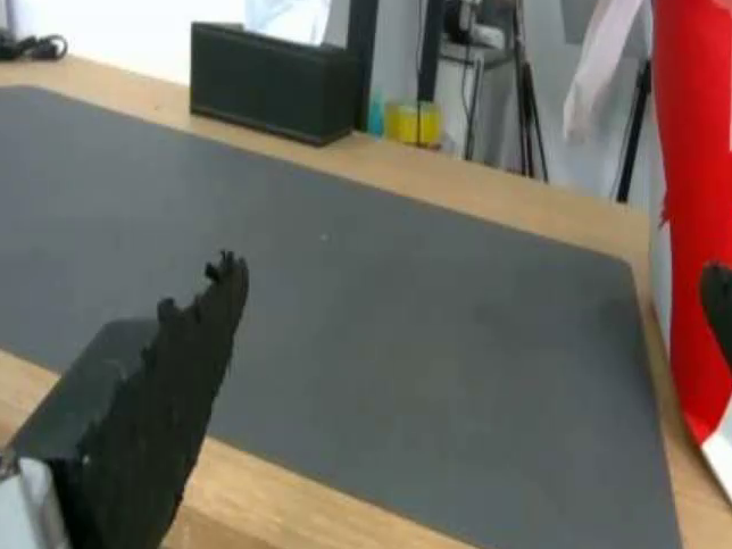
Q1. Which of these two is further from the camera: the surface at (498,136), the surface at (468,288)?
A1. The surface at (498,136).

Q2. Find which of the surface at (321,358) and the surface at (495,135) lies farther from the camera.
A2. The surface at (495,135).

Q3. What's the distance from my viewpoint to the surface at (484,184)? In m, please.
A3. Approx. 0.73 meters.

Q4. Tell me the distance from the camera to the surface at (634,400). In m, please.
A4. Approx. 0.35 meters.

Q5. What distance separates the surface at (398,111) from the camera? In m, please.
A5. Approx. 1.17 meters.

